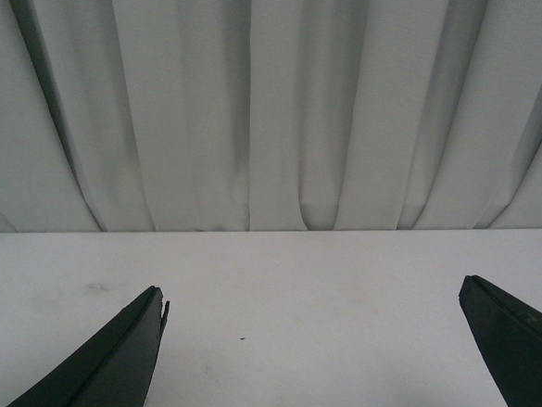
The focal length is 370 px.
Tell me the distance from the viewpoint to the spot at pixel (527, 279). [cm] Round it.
Roughly 49 centimetres
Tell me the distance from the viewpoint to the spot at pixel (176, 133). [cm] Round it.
Roughly 45 centimetres
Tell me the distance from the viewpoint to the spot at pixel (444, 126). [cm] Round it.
Roughly 47 centimetres
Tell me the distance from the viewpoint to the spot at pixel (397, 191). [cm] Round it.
Roughly 51 centimetres
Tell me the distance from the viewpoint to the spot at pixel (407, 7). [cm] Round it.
Roughly 37 centimetres
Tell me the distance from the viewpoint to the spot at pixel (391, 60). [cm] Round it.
Roughly 40 centimetres
